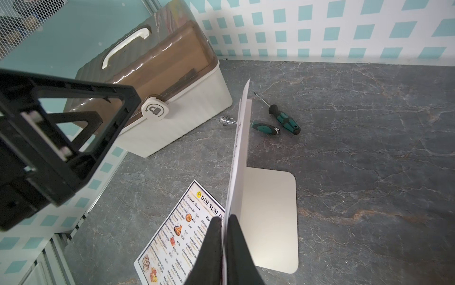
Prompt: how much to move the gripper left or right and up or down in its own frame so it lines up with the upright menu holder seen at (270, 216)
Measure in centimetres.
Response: You'd move 8.5cm to the right and 16.4cm down.

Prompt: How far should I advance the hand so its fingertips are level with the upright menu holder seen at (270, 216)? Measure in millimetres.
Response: Looks like 140mm.

